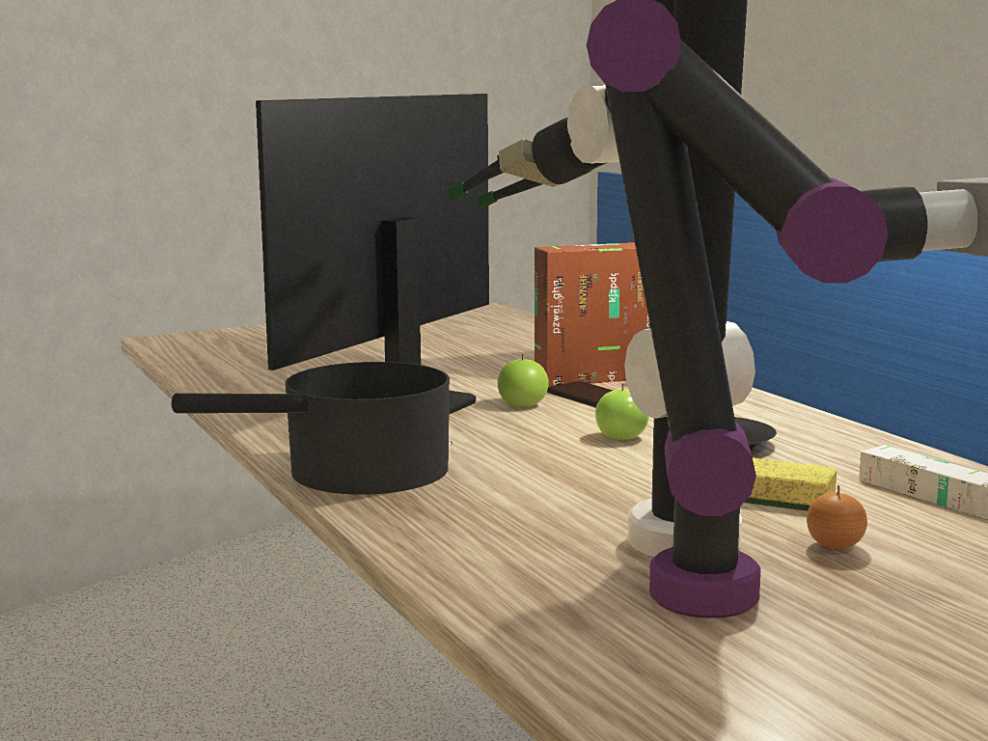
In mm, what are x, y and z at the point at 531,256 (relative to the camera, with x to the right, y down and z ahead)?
(143, -440, 4917)

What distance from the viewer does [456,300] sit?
1979 mm

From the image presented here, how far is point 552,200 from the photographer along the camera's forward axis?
4.961 m

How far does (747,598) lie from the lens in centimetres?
115.4

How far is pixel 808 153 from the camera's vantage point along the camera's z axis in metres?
4.452

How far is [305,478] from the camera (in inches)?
59.91

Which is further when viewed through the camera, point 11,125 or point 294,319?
point 11,125

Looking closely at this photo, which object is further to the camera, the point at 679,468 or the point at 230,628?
the point at 230,628

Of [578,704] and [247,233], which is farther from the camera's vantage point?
[247,233]

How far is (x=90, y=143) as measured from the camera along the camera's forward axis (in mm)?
3479

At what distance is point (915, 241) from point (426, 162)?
0.967m

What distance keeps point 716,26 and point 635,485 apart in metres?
0.574

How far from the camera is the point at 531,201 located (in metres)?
4.869

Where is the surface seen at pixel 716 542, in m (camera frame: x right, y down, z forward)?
(0.200, 0.155, 1.152)

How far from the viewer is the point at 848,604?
1178mm

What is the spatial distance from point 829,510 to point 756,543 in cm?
8.5

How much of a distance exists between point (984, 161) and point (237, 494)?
8.481 ft

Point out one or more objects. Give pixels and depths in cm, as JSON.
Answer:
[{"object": "sponge", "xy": [790, 483], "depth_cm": 143.0}, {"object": "pot", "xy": [354, 428], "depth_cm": 147.4}]
